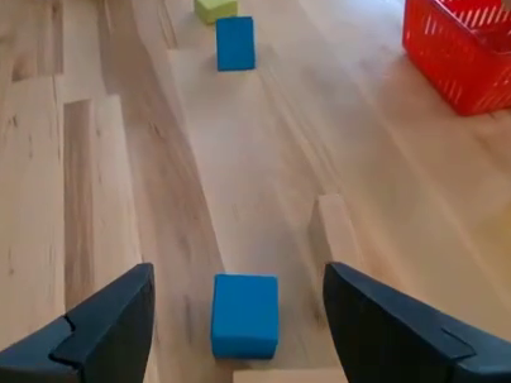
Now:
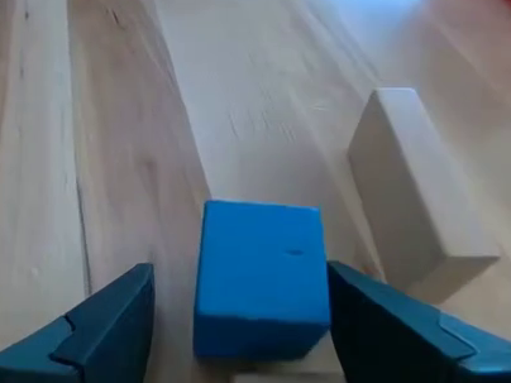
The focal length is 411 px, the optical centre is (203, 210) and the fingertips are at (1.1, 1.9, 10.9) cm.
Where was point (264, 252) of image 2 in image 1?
[246, 303]
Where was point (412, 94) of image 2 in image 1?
[339, 199]
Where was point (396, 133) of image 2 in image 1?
[325, 227]
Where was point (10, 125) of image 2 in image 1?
[97, 218]
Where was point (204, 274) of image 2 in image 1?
[215, 314]
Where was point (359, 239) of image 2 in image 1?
[311, 288]
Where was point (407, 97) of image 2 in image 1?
[335, 202]
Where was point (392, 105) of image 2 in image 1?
[325, 208]
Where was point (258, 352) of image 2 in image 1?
[246, 355]
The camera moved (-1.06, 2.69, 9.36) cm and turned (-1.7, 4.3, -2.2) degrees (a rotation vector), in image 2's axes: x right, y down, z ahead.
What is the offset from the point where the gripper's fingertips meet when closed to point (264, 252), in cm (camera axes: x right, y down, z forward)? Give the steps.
Same point in image 1: (246, 303)
Lens distortion: small
Without the rotation = (246, 303) rotated by (1.7, -4.3, 2.2) degrees = (212, 291)
Disparity in x = 212 - 264 = -52 px
Pixels from centre = 212 - 203 = 9 px
Depth = (focal length * move right - pixels from centre * move ahead) / disparity = (411 * (-1.06) - 9 * 9.36) / (-52) = (-435.66 - 84.24) / (-52) = -519.9 / (-52) = 10.0 cm
Right of the camera = (x - centre x) * depth / focal length = (264 - 203) * 10.0 / 411 = 1.5 cm
Down from the camera = (y - centre y) * depth / focal length = (252 - 210) * 10.0 / 411 = 1.0 cm
From the fingertips = (right, down, depth) - fingertips = (1.5, 1.0, 10.0) - (1.1, 1.9, 10.9) = (0.4, -0.9, -0.9) cm
Between the fingers? maybe
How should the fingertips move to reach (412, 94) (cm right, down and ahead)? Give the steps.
Same point in image 1: (339, 199)
Lens distortion: small
Without the rotation = (339, 199) rotated by (1.7, -4.3, 2.2) degrees = (306, 192)
Disparity in x = 306 - 412 = -106 px
Pixels from centre = 306 - 203 = 103 px
Depth = (focal length * move right - pixels from centre * move ahead) / disparity = (411 * (-1.06) - 103 * 9.36) / (-106) = (-435.66 - 964.08) / (-106) = -1399.74 / (-106) = 13.2 cm
Right of the camera = (x - centre x) * depth / focal length = (412 - 203) * 13.2 / 411 = 6.7 cm
Down from the camera = (y - centre y) * depth / focal length = (94 - 210) * 13.2 / 411 = -3.7 cm
From the fingertips = (right, down, depth) - fingertips = (6.7, -3.7, 13.2) - (1.1, 1.9, 10.9) = (5.6, -5.6, 2.3) cm
Between the fingers? no
